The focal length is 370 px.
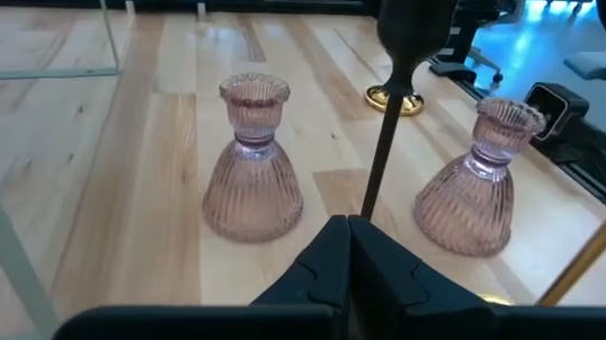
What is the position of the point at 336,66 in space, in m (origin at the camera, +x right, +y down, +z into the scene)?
(0.044, -0.135, 0.477)

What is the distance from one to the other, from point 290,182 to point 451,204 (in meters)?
0.11

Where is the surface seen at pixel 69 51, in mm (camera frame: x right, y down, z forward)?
(-285, -145, 452)

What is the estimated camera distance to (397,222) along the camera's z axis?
26.2 cm

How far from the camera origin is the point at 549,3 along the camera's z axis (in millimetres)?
3659

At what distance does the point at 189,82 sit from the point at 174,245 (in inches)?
9.20

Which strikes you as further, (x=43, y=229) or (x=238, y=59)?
(x=238, y=59)

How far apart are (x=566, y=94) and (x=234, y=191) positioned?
0.32 meters

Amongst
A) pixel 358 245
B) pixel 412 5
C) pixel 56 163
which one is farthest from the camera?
pixel 56 163

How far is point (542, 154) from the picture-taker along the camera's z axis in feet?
1.14

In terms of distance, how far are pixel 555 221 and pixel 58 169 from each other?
15.16 inches

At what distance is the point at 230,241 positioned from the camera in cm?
23.8

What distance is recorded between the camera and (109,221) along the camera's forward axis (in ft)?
0.80

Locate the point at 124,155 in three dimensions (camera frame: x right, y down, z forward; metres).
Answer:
(-0.144, -0.011, 0.299)

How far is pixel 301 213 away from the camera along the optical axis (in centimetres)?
26.0

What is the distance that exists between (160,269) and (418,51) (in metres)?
0.19

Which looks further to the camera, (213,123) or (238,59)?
(238,59)

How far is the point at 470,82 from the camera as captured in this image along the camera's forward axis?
1.558ft

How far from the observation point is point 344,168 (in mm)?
308

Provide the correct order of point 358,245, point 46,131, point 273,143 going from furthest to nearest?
point 46,131, point 273,143, point 358,245

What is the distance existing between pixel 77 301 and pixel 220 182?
0.10 metres

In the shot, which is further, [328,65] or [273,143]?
[328,65]

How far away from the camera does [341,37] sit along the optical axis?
574 millimetres
